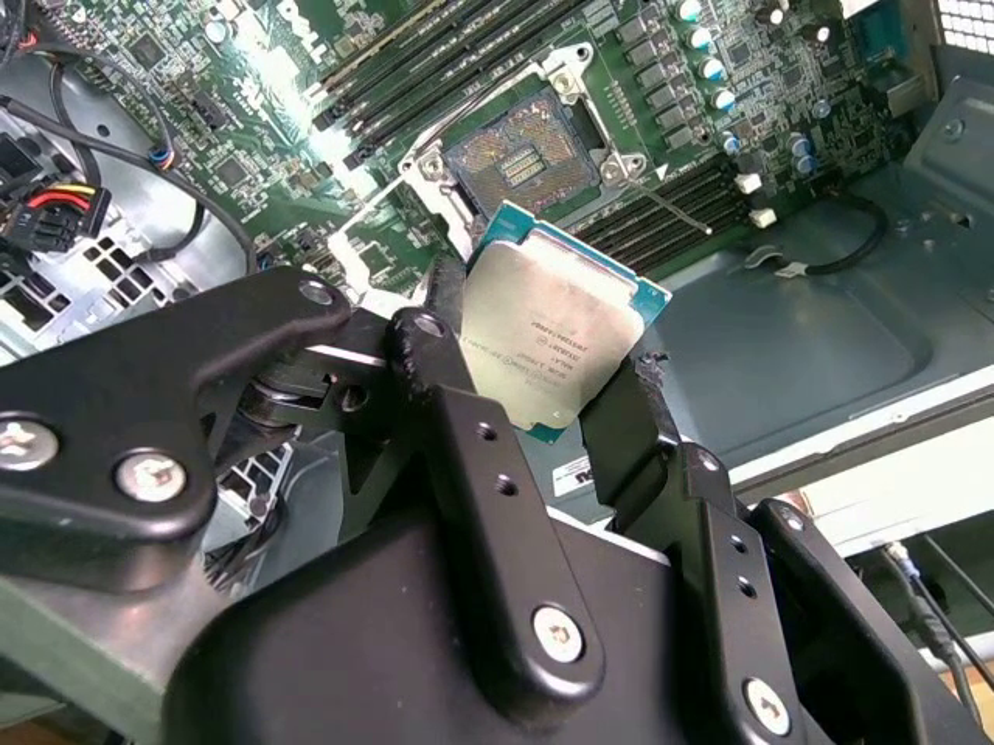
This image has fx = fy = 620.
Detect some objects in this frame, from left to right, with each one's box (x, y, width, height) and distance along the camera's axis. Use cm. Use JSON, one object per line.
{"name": "black cable", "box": [0, 96, 258, 179], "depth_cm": 26.0}
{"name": "black power connector", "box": [3, 188, 109, 65], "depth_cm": 22.6}
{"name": "green computer motherboard", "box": [37, 0, 873, 292], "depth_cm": 28.4}
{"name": "black cable", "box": [50, 62, 53, 126], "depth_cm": 27.8}
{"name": "black cable", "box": [135, 202, 72, 60], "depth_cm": 33.1}
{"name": "black cable", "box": [805, 192, 85, 84], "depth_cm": 25.4}

